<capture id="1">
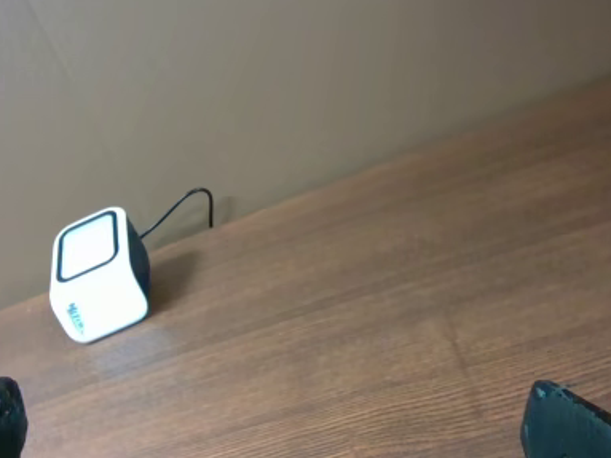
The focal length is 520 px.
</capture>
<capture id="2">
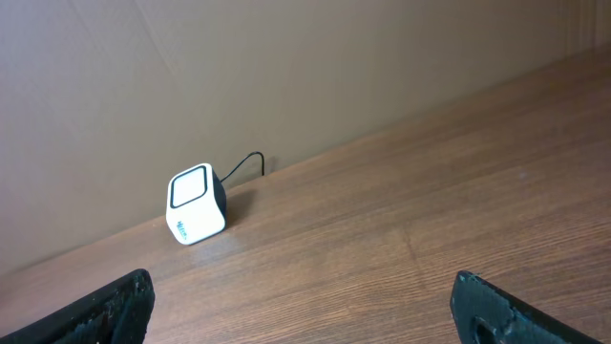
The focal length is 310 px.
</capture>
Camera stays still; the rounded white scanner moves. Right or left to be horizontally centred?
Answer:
right
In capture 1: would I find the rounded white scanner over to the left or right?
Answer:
left
